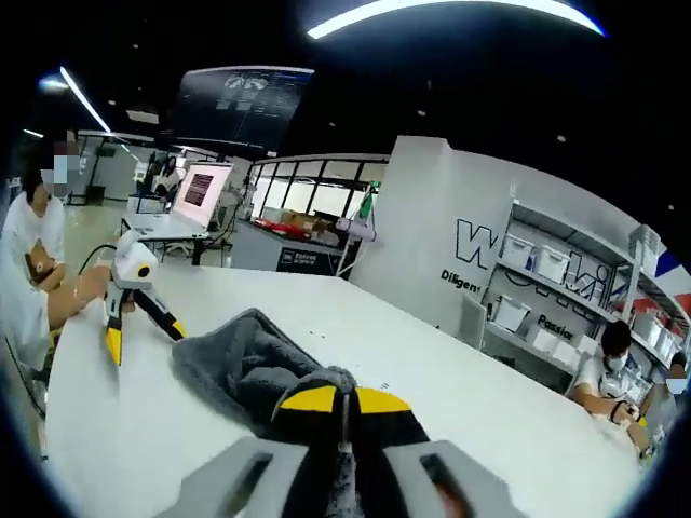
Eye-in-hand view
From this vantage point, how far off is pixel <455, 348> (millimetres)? 767 millimetres
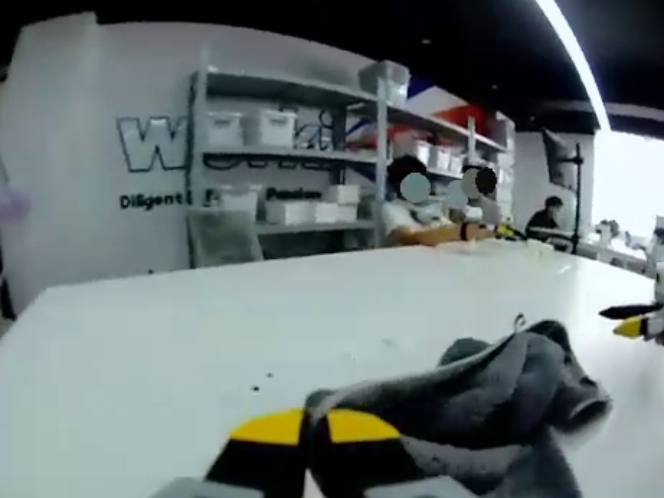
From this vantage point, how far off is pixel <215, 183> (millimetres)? 2329 millimetres
